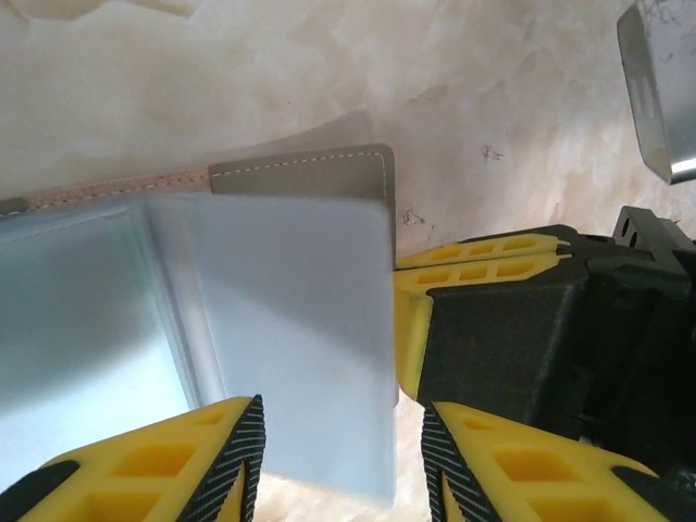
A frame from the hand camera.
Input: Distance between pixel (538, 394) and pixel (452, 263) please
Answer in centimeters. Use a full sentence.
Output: Pixel (538, 394) and pixel (452, 263) are 4.5 centimeters apart.
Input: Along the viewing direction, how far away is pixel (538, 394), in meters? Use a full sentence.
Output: Pixel (538, 394) has a depth from the camera of 0.111 meters.
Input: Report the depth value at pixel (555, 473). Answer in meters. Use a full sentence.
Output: Pixel (555, 473) sits 0.067 meters from the camera.
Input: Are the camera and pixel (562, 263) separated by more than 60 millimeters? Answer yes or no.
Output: Yes.
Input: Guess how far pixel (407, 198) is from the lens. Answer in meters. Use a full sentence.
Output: Pixel (407, 198) lies at roughly 0.168 meters from the camera.
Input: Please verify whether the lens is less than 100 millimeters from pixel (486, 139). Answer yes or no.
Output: No.
